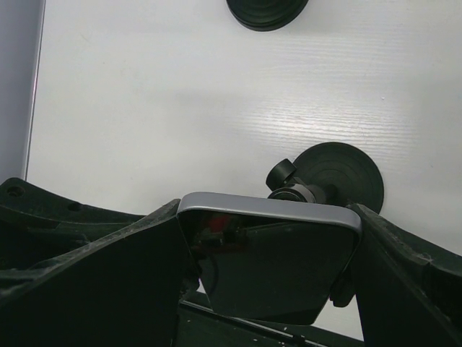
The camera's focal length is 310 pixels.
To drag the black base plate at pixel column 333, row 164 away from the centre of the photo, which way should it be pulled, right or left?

right

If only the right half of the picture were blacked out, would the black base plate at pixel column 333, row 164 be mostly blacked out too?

yes

